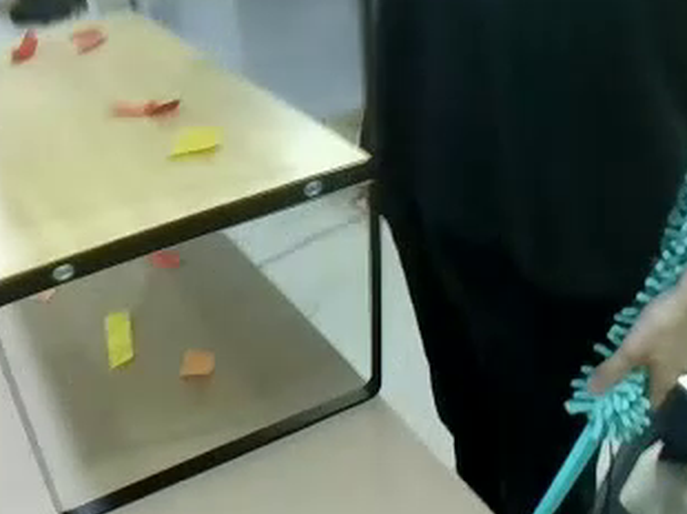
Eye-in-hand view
Input: Give the 3D distance separating pixel [229, 486] and pixel [337, 138]. (Unit: cm) Roughly is fine.
Output: 20
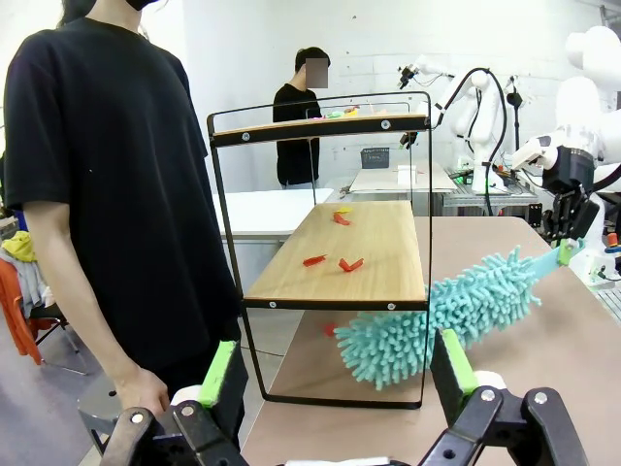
Input: Give the 3D distance separating the shelf at pixel [378, 234] and pixel [284, 13]. (Unit: cm) Roughly is fine.
Output: 342
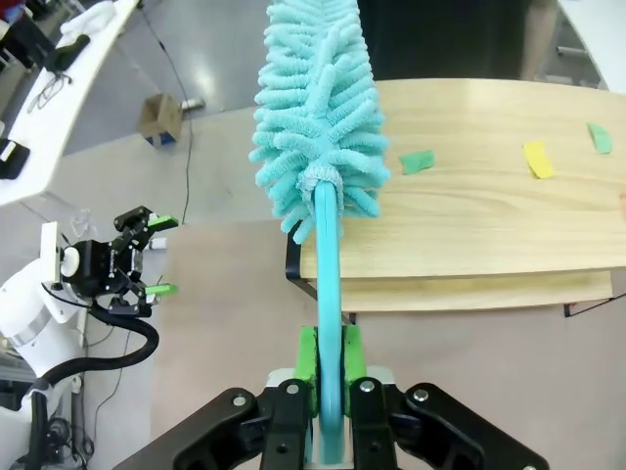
Input: Give the 3D distance separating the green scrap at pixel [418, 162] and pixel [381, 270]. (Unit: cm) Roughly is fine.
Output: 10
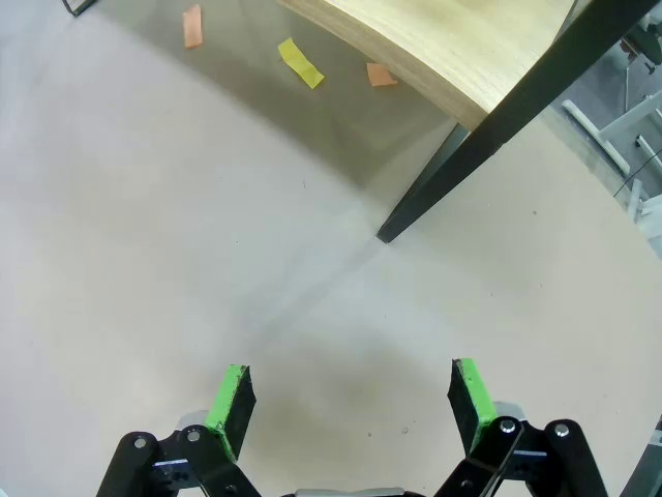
Input: Give the 3D distance separating the yellow scrap at pixel [301, 62] and pixel [308, 399]. (Unit: cm) Roughly is fine.
Output: 26
